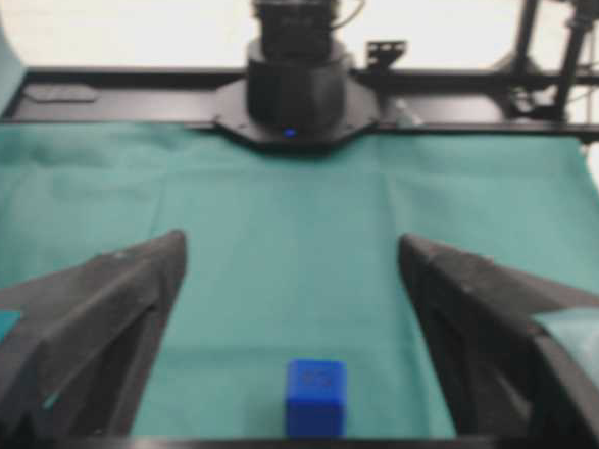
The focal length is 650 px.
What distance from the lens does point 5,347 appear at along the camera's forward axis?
89 mm

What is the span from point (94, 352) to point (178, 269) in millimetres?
54

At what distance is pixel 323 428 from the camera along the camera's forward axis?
43.3 centimetres

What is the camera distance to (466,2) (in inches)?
120.19

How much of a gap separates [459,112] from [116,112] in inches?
17.95

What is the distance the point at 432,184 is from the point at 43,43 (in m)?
2.38

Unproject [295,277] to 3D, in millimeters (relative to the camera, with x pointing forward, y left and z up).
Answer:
(583, 4, -47)

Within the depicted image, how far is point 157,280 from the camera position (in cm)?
14.0

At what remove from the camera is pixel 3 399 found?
8.8 cm

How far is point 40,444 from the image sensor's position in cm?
8.6

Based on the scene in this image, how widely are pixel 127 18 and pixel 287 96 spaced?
239.3cm

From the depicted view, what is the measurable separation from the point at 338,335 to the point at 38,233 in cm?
31.9

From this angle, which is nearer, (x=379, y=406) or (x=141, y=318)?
(x=141, y=318)

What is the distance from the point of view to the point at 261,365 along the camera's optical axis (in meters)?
0.50

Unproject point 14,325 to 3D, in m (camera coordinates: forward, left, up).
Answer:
(0.093, 0.041, -0.015)

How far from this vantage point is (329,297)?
56.1 centimetres

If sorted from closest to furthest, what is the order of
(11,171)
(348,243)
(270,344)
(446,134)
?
(270,344) → (348,243) → (11,171) → (446,134)

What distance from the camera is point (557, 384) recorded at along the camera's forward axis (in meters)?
0.09

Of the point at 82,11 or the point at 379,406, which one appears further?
the point at 82,11

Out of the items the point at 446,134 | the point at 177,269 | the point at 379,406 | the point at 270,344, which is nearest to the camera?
the point at 177,269

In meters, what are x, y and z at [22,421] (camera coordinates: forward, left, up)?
(0.087, 0.037, -0.027)

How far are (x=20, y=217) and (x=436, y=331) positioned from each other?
0.60 meters

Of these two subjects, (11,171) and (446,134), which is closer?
(11,171)
